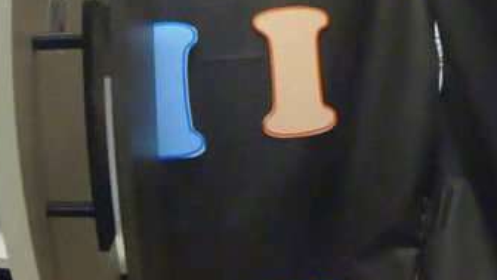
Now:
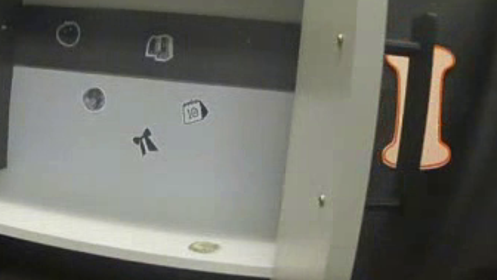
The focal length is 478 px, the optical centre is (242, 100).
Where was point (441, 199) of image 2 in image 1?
[340, 162]
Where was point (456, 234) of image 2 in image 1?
[358, 199]
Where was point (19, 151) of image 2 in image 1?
out of view
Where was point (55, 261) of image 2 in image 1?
out of view
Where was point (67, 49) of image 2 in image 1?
out of view
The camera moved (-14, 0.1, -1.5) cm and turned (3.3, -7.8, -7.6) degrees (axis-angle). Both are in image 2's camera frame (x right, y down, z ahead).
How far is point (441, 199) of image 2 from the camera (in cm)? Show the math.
Match in image 1: (340, 162)
Lens distortion: too large to triangulate
Depth by eye: about 104.4 cm
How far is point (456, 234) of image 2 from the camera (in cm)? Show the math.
Match in image 1: (358, 199)
Lens distortion: too large to triangulate
Depth by eye: about 102.4 cm
